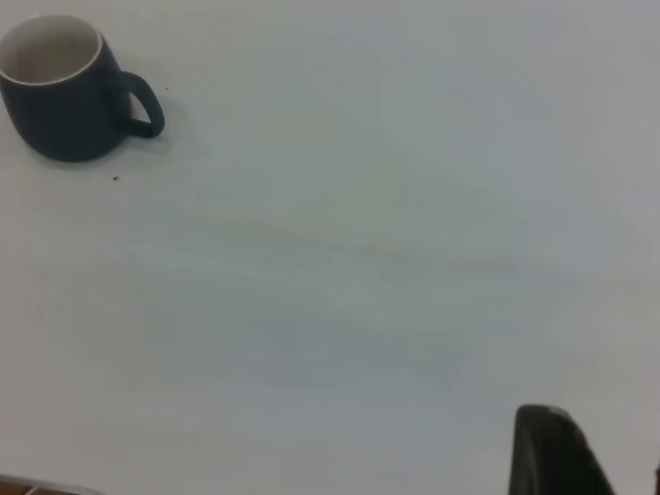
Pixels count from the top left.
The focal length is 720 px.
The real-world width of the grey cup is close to three inches.
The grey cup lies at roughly twenty inches from the camera.
